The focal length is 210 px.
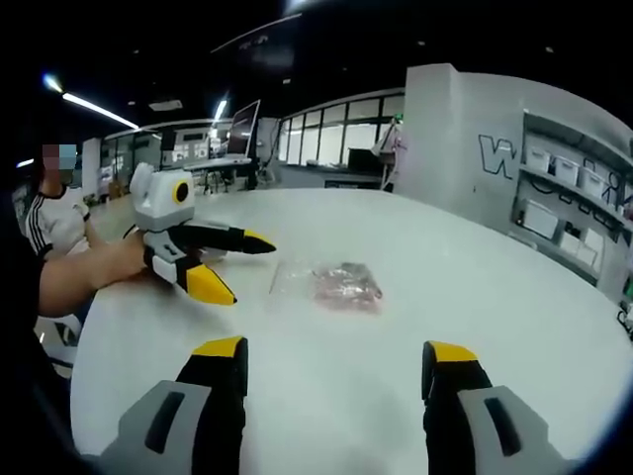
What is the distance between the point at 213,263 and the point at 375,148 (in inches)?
110.94

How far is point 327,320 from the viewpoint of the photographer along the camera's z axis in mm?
202

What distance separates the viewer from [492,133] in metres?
1.688

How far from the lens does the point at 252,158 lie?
0.753 meters

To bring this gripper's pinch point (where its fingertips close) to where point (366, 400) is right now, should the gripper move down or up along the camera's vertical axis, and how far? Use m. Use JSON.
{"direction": "down", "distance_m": 0.056}

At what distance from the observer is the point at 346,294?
22.8 centimetres

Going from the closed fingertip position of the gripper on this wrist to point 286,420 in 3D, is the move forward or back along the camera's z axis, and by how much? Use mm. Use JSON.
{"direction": "back", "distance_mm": 27}

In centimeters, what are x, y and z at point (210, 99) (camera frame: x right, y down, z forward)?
(-289.6, -358.6, 352.4)

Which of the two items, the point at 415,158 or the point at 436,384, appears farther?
the point at 415,158

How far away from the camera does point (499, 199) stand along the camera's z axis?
1.838 metres

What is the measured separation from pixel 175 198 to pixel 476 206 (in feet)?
9.196

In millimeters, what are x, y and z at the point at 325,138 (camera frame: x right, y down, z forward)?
(-80, -2558, 4453)

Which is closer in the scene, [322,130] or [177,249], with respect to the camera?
[177,249]

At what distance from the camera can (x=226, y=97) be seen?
3.670 m

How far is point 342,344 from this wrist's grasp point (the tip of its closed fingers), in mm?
55

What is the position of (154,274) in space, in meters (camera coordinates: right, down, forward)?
(-0.245, 0.039, 0.217)

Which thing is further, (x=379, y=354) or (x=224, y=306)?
(x=224, y=306)

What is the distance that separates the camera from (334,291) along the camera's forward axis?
234 millimetres

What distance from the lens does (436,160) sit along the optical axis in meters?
2.266

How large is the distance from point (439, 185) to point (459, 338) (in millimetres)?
2654

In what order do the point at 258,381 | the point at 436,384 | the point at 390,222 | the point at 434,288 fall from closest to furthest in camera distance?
the point at 436,384 → the point at 258,381 → the point at 434,288 → the point at 390,222

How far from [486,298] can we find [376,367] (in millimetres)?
230

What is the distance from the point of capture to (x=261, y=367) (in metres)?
0.139

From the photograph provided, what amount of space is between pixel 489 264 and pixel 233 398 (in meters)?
0.514

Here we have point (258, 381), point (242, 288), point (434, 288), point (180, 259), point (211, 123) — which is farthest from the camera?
point (211, 123)

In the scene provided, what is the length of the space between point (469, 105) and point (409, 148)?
3.620ft

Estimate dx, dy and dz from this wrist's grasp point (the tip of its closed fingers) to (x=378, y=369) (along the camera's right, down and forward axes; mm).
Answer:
(29, 46, 20)
